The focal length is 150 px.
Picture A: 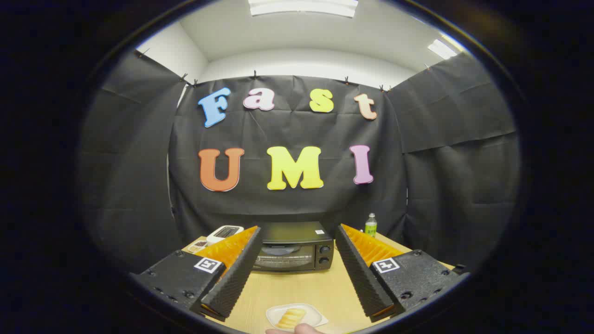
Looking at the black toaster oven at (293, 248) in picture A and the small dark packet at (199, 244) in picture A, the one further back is the small dark packet.
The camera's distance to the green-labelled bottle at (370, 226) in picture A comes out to six hundred thirty-five millimetres.
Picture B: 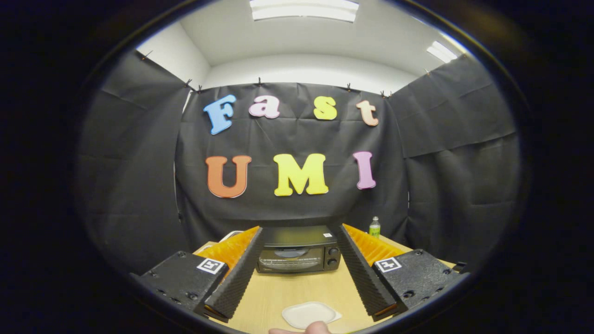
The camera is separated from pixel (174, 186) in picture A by seven hundred fifteen millimetres.
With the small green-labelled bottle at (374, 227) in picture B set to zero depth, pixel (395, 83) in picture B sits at seven hundred thirty-nine millimetres.
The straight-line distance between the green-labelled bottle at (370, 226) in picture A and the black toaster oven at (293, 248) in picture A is four hundred twenty-four millimetres.
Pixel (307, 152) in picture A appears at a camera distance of nine hundred sixty-five millimetres.
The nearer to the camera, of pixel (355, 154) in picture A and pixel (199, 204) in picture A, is pixel (199, 204) in picture A.
